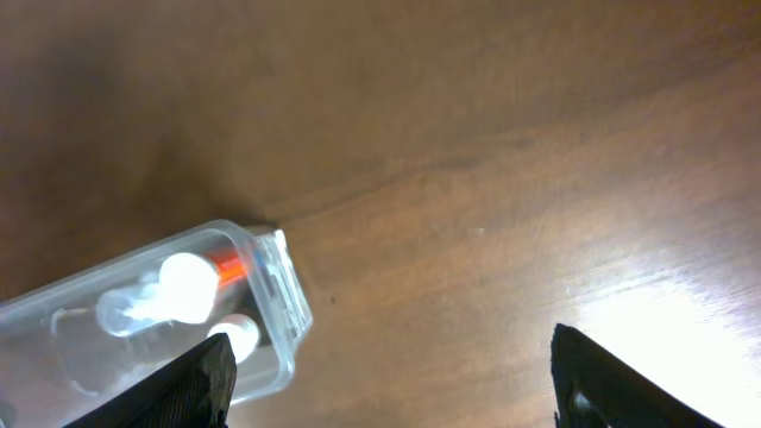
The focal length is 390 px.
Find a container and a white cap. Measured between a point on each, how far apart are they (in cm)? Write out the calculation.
Container: pixel (114, 325), depth ≈ 24.4 cm
White cap: pixel (236, 325), depth ≈ 26.6 cm
Gap in the image plane ≈ 7.0 cm
Depth gap = 26.6 − 24.4 = 2.2 cm
Distance = √(gap in the image plane² + depth gap²) = √(7.0² + 2.2²) = 7.3 cm
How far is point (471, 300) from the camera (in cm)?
35.5
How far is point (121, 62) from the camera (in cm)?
38.7
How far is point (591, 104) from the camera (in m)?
0.329
